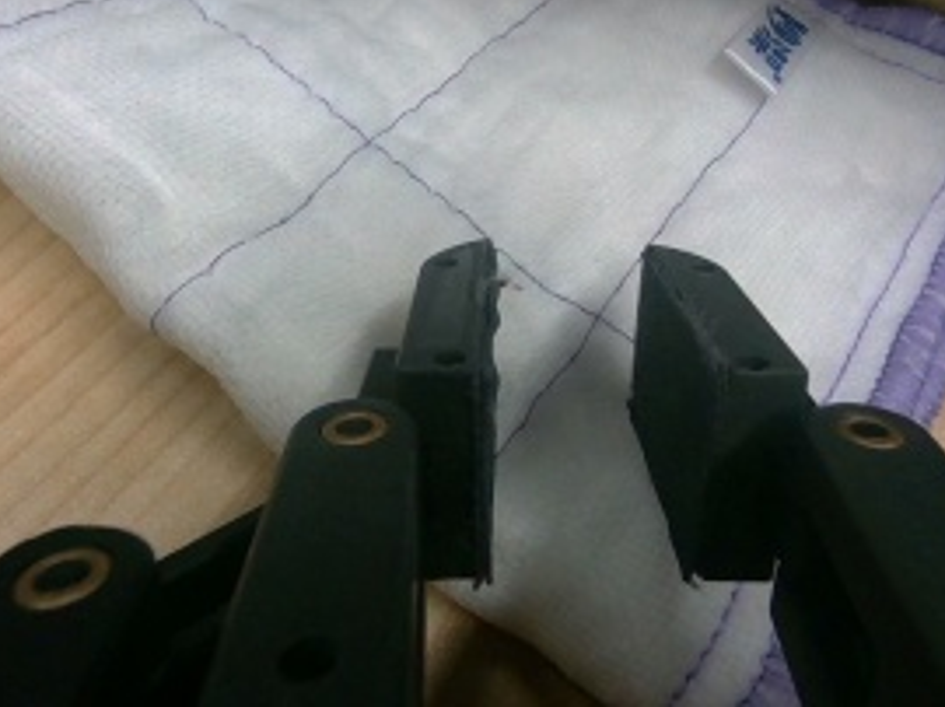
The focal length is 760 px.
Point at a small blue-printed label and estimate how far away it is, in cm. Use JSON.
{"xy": [768, 47], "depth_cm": 15.6}
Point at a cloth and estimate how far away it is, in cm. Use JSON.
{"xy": [299, 71], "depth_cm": 13.1}
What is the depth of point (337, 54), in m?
0.136
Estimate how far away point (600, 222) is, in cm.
12.7
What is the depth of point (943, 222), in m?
0.139
